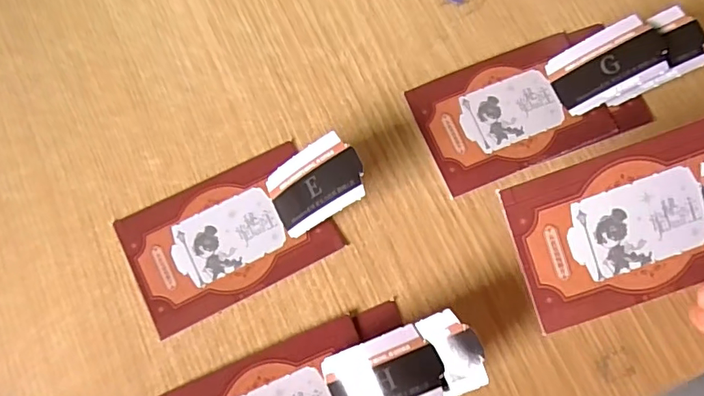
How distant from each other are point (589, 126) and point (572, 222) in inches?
3.02

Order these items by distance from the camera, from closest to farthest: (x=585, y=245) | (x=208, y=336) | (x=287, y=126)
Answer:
(x=585, y=245)
(x=208, y=336)
(x=287, y=126)

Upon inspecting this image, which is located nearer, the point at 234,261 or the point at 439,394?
the point at 439,394

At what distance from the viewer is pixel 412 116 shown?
0.230 m

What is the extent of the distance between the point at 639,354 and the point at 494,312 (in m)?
0.062

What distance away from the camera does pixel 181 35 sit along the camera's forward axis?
23.4cm

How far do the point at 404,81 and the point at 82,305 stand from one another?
17.0 cm

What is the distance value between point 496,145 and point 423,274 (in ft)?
0.219

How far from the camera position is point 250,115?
22.6 cm

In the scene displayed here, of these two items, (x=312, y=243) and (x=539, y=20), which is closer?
(x=312, y=243)

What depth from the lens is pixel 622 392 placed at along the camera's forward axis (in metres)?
0.203

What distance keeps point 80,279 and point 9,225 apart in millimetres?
40

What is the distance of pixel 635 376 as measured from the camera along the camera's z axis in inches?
8.08

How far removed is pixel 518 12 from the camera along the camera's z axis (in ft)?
0.793

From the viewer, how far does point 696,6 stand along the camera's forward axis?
24.6 cm

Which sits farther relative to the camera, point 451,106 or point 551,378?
point 451,106

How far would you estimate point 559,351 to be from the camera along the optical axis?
0.206 meters

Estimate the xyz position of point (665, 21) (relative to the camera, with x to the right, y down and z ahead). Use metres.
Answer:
(0.138, -0.078, 0.220)

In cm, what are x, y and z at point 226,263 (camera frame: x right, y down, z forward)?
(-5.3, 2.8, 21.0)

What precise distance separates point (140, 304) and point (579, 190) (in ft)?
0.574

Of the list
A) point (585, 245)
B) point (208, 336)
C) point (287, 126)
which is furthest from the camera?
point (287, 126)

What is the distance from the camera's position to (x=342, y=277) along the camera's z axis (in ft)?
0.692

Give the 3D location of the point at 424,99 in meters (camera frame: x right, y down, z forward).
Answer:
(0.034, -0.046, 0.231)
